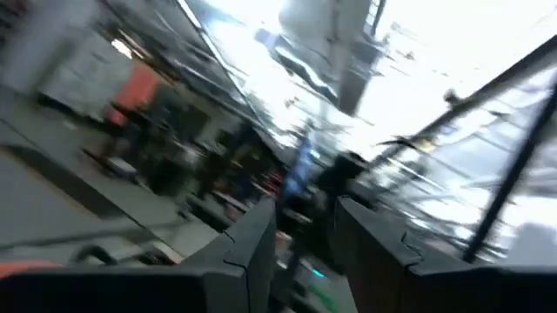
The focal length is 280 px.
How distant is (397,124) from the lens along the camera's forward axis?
3.64m

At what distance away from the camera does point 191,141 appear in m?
4.73

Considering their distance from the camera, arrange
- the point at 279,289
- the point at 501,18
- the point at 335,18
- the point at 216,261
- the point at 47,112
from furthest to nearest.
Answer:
the point at 47,112, the point at 335,18, the point at 501,18, the point at 279,289, the point at 216,261

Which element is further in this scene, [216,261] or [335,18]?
[335,18]

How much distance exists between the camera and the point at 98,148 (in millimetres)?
4386

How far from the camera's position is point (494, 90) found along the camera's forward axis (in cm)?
240.3

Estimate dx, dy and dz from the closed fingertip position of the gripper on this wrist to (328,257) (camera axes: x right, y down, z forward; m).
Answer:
(0.052, 0.109, 0.255)

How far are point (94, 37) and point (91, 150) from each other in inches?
74.08

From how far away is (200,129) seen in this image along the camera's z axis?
4777mm

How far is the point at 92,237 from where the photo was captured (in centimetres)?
230.8

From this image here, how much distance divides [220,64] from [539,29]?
3.83 m

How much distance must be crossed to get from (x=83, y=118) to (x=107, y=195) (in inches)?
79.89

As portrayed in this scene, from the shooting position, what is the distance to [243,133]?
127.0 centimetres

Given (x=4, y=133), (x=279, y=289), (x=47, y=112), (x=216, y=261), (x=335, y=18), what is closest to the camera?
(x=216, y=261)

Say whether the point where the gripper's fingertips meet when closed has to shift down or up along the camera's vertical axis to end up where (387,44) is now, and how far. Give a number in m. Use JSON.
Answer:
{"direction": "up", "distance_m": 1.174}

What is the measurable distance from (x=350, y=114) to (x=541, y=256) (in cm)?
263.5

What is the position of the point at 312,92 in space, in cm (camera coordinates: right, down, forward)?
(45.4, -95.1, 402.1)

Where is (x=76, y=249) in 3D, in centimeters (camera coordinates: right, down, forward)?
(-150.6, 66.1, 205.0)

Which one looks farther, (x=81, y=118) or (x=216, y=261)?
(x=81, y=118)

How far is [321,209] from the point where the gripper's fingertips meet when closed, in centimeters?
30.9

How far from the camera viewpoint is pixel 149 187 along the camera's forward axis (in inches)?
176.40

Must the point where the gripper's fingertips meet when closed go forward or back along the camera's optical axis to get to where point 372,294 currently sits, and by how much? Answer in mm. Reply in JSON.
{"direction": "back", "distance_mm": 36}

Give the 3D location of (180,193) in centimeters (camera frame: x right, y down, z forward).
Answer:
(-166.5, 56.8, 467.2)

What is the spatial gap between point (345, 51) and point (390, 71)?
0.55m

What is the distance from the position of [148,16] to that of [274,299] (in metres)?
5.16

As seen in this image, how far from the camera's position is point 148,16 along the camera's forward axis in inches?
179.50
